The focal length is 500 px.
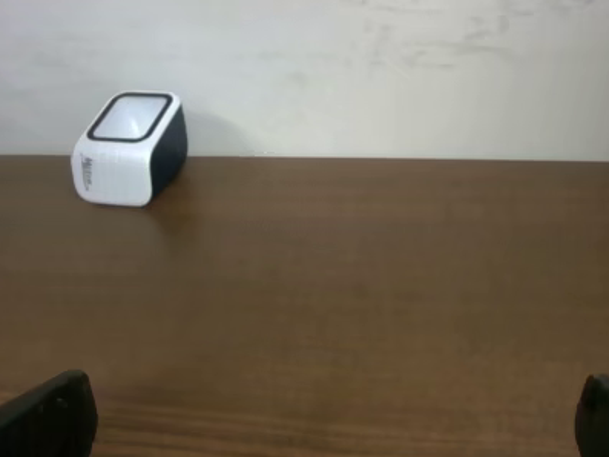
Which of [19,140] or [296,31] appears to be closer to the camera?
[296,31]

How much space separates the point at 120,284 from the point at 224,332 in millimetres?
113

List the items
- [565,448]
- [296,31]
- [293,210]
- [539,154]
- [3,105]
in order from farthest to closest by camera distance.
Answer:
[3,105]
[539,154]
[296,31]
[293,210]
[565,448]

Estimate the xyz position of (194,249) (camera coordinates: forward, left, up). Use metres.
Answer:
(0.458, 0.099, -0.018)

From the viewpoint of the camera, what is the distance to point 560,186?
1.743 ft

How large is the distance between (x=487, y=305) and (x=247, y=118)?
374 millimetres

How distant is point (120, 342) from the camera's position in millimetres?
356

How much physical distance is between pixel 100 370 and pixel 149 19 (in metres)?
0.405

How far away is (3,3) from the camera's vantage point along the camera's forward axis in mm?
579

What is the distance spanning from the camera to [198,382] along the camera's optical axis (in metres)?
0.321

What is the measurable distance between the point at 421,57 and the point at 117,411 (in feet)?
1.502

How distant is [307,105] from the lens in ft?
1.952

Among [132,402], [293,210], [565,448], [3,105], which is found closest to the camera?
[565,448]

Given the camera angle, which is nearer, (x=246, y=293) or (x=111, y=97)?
(x=246, y=293)

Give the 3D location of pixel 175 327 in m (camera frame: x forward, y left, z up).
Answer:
(0.368, 0.092, -0.071)

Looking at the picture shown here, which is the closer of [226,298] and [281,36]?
[226,298]

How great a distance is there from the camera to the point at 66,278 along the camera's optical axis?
427 millimetres

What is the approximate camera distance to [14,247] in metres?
0.476

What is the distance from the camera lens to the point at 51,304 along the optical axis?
397 millimetres

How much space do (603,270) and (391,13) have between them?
33.6 centimetres

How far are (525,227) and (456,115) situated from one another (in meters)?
0.179

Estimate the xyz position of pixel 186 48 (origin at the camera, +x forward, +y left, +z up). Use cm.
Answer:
(57.8, 13.6, 20.9)

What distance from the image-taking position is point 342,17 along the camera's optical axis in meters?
0.538
